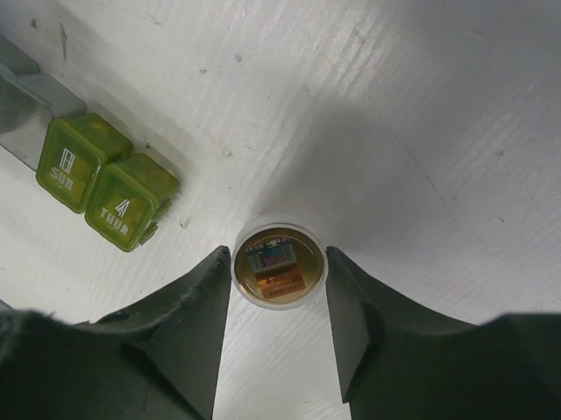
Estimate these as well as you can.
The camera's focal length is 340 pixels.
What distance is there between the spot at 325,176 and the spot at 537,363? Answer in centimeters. 11.2 cm
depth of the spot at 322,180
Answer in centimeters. 14.2 cm
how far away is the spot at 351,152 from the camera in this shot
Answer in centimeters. 13.3 cm
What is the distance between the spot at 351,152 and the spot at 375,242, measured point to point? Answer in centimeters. 4.1 cm
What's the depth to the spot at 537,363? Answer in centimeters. 3.2 cm
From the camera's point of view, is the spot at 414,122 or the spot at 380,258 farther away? The spot at 380,258
